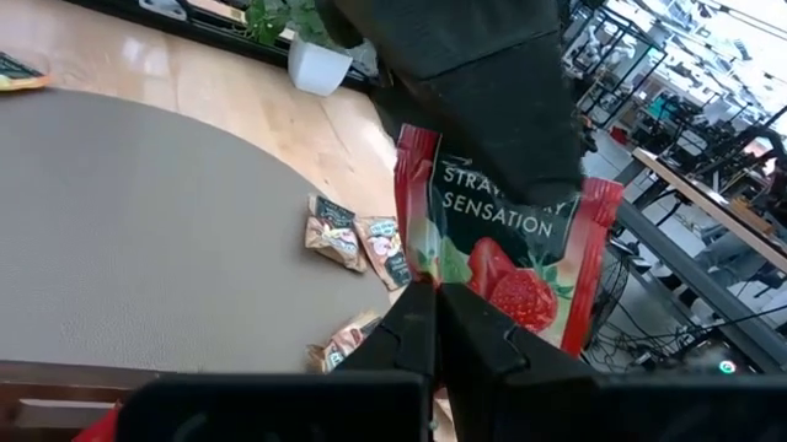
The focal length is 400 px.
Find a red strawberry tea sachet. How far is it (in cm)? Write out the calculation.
Position in the image: (520, 251)
Edge pixels: (399, 214), (600, 270)
Size in the image = sqrt((600 - 399)**2 + (270 - 214)**2) = 209 px
Real size ~ 5.8 cm
Depth = focal length * real size / size in the image = 400 * 5.8 / 209 = 11.1 cm
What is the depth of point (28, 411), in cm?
17.0
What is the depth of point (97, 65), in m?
0.369
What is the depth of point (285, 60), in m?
0.562
